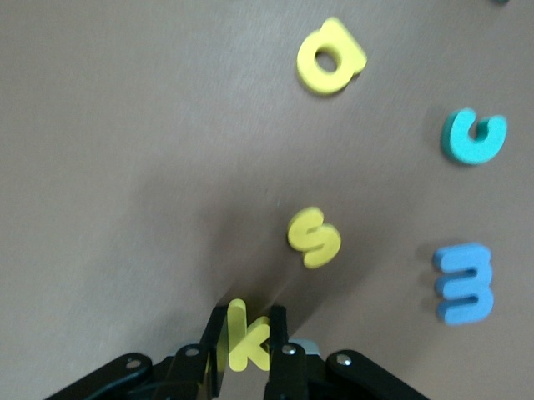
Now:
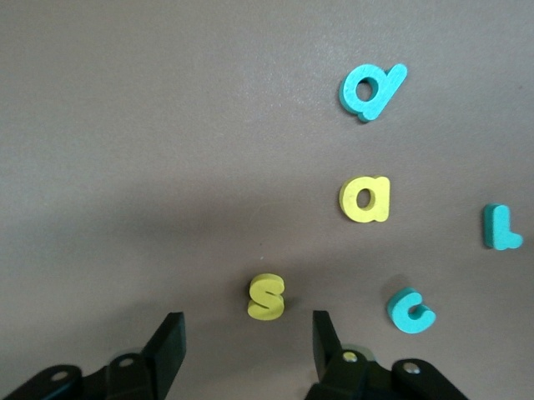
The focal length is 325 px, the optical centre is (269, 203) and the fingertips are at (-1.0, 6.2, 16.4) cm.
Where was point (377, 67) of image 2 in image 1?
out of view
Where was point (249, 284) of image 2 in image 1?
[286, 236]
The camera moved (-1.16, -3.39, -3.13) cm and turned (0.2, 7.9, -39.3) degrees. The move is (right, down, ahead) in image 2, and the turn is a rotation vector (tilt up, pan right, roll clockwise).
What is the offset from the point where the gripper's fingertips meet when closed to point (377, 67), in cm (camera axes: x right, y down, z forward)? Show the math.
Same point in image 1: out of view, so can't triangulate
Depth by eye ≈ 15.8 cm
Right of the camera = (x - centre x) × depth / focal length = (377 - 269) × 15.8 / 325 = 5.3 cm
Down from the camera = (y - centre y) × depth / focal length = (67 - 203) × 15.8 / 325 = -6.6 cm
From the fingertips = (right, down, depth) - fingertips = (5.3, -6.6, 15.8) - (-1.0, 6.2, 16.4) = (6.3, -12.8, -0.6) cm
Between the fingers? no
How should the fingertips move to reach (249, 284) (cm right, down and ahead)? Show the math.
Same point in image 1: (286, 236)
Lens distortion: small
With the camera's turn undone = (286, 236) rotated by (-0.2, -7.9, 39.3) degrees = (219, 226)
Shift in y = 226 - 284 = -58 px
Pixels from centre = 226 - 203 = 23 px
Depth = (focal length × move down - pixels from centre × move ahead) / shift = (325 × (-3.39) - 23 × (-3.13)) / (-58) = (-1101.75 - (-71.99)) / (-58) = -1029.76 / (-58) = 17.8 cm
Right of the camera = (x - centre x) × depth / focal length = (249 - 269) × 17.8 / 325 = -1.1 cm
Down from the camera = (y - centre y) × depth / focal length = (284 - 203) × 17.8 / 325 = 4.4 cm
From the fingertips = (right, down, depth) - fingertips = (-1.1, 4.4, 17.8) - (-1.0, 6.2, 16.4) = (-0.1, -1.8, 1.4) cm
Between the fingers? no
